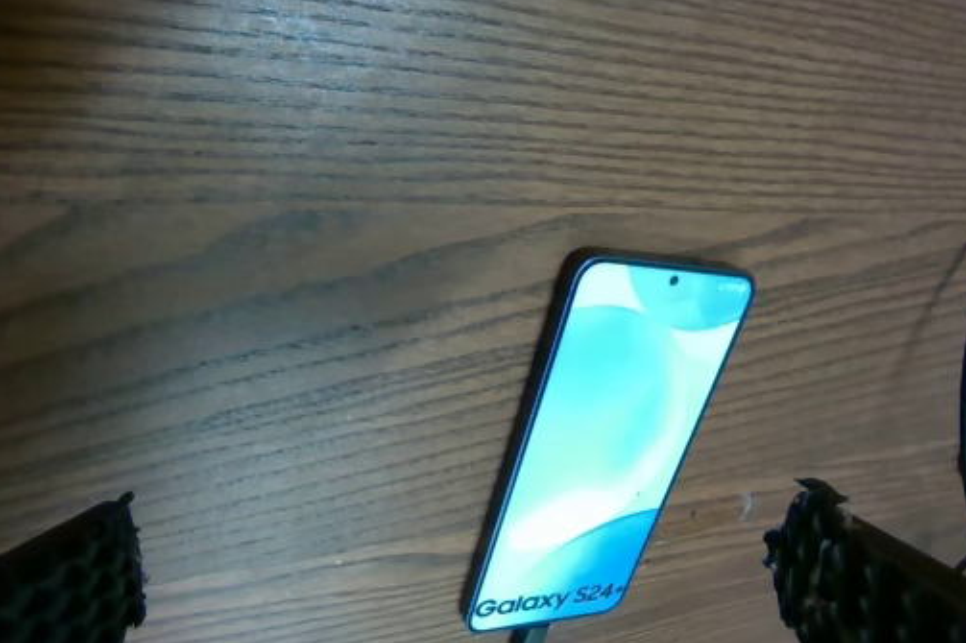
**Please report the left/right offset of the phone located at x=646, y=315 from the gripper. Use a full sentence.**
To be in line with the phone located at x=646, y=315, the fingertips should slide 0.067 metres right.

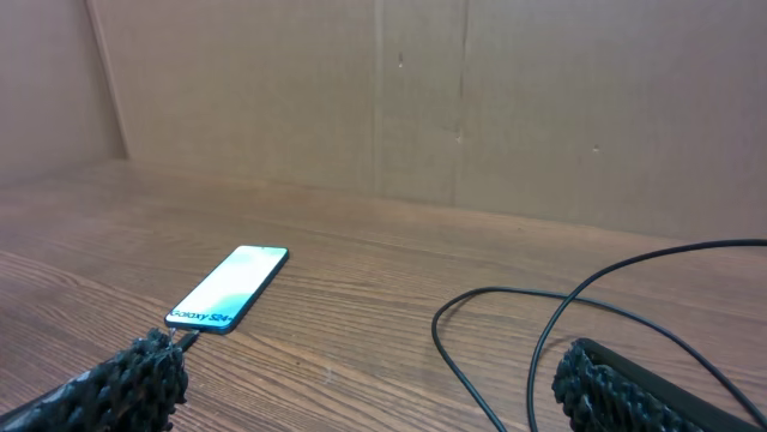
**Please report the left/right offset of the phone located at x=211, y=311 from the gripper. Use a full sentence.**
To be in line with the phone located at x=211, y=311, the fingertips should slide 0.176 metres left.

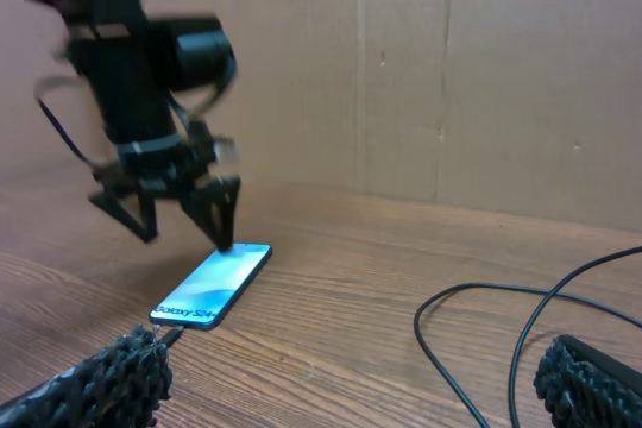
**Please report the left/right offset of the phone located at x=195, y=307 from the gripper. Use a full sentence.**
To be in line with the phone located at x=195, y=307, the fingertips should slide 0.175 metres left.

